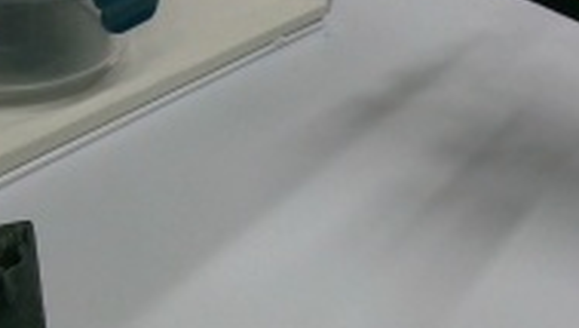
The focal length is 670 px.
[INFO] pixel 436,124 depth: 38 cm
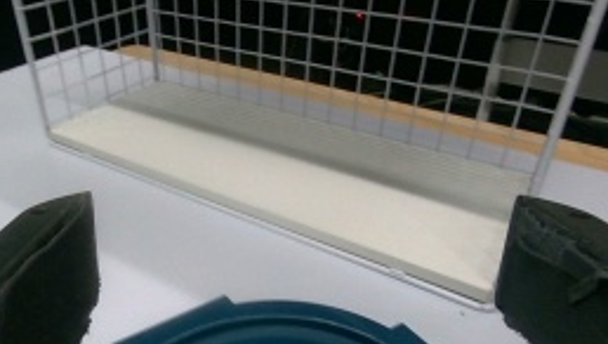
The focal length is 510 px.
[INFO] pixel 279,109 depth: 52 cm
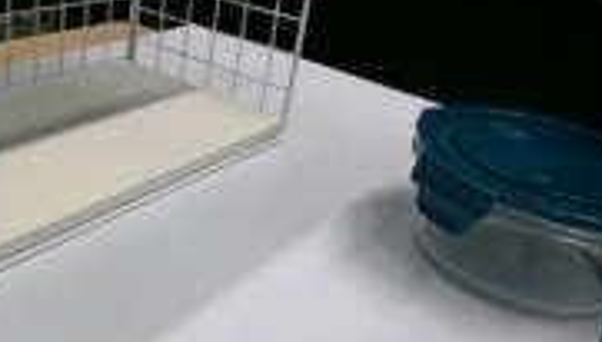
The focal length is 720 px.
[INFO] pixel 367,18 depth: 88 cm
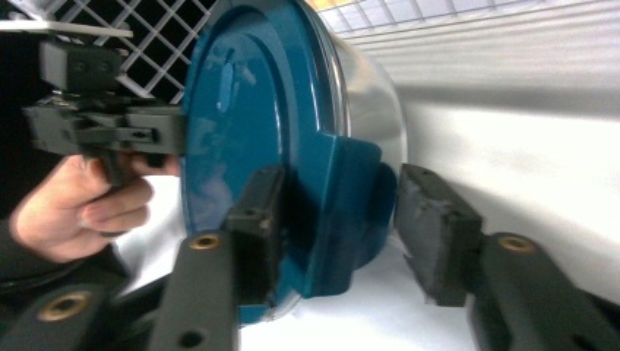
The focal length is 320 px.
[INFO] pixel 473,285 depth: 7 cm
